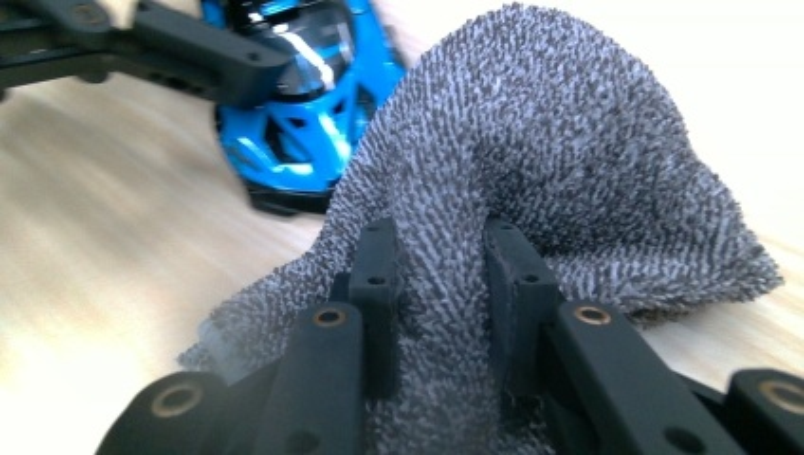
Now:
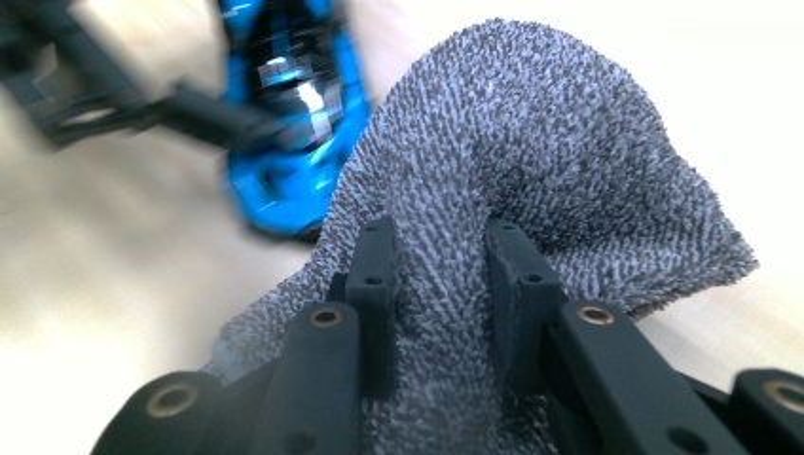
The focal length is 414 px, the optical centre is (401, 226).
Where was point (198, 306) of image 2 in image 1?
[204, 297]
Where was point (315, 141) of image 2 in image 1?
[325, 84]
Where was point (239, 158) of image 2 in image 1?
[233, 112]
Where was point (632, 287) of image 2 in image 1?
moved
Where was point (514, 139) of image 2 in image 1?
moved
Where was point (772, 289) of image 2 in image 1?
out of view
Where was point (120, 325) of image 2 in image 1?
[114, 329]
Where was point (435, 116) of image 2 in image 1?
moved
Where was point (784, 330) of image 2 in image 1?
out of view
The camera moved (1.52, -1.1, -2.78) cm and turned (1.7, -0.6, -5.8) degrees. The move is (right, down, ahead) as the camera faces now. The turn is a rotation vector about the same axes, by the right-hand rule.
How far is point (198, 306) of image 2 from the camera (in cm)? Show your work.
Same point in image 1: (204, 297)
Lens distortion: small
Corrected for the turn = (204, 297) rotated by (-1.7, 0.6, 5.8) degrees = (202, 289)
Disparity in y = 289 − 306 = -17 px
Pixels from centre = 289 − 226 = 63 px
Depth = (focal length × move down − pixels from centre × move ahead) ÷ disparity = (414 × (-1.1) − 63 × (-2.78)) ÷ (-17) = (-455.4 − (-175.14)) ÷ (-17) = -280.26 ÷ (-17) = 16.5 cm
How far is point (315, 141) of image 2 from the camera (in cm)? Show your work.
Same point in image 1: (325, 84)
Lens distortion: small
Corrected for the turn = (325, 84) rotated by (-1.7, 0.6, 5.8) degrees = (344, 91)
Disparity in y = 91 − 141 = -50 px
Pixels from centre = 91 − 226 = -135 px
Depth = (focal length × move down − pixels from centre × move ahead) ÷ disparity = (414 × (-1.1) − (-135) × (-2.78)) ÷ (-50) = (-455.4 − 375.3) ÷ (-50) = -830.7 ÷ (-50) = 16.6 cm
